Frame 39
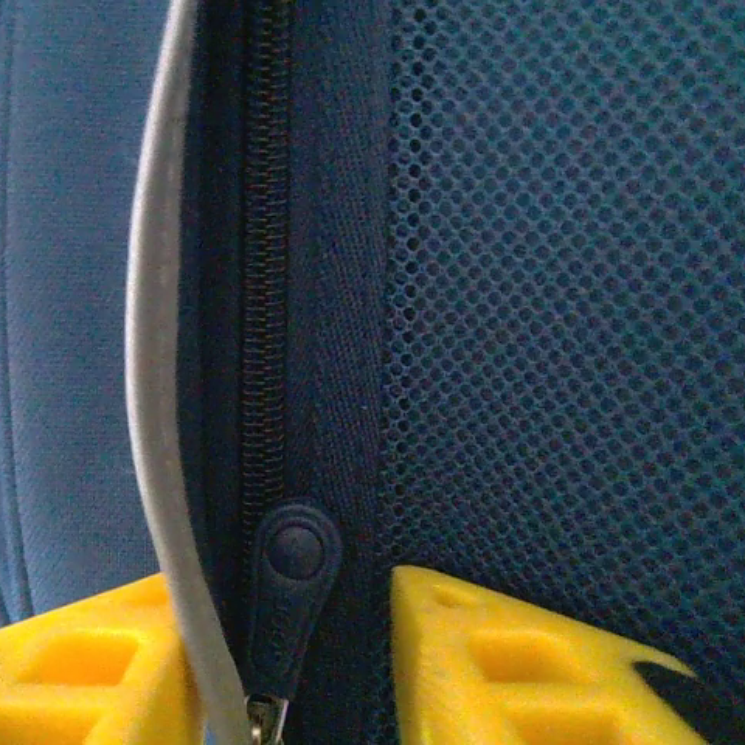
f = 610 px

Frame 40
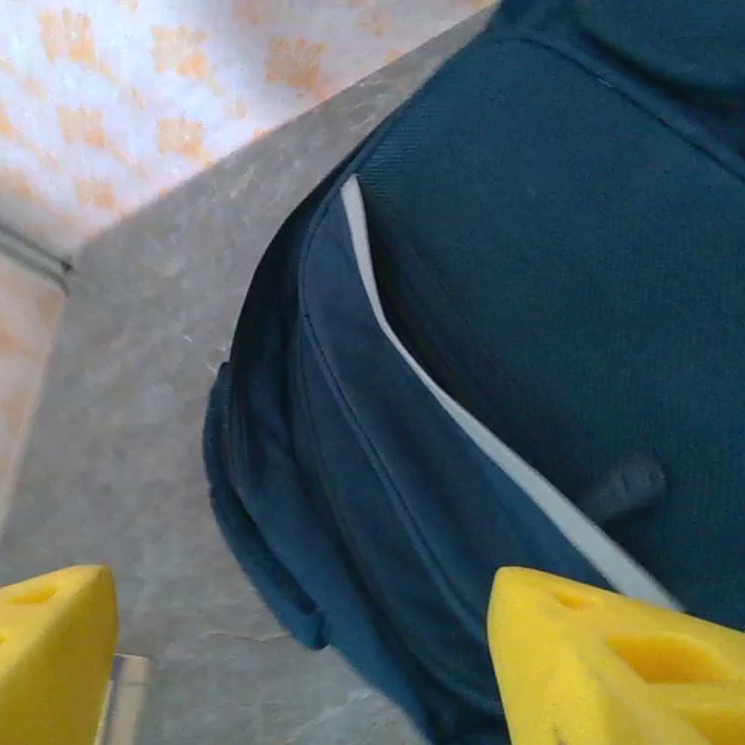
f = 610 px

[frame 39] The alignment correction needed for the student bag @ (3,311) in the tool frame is 6.1 centimetres to the left and 2.9 centimetres up.
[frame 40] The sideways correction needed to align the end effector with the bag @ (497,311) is 7.2 centimetres to the right.
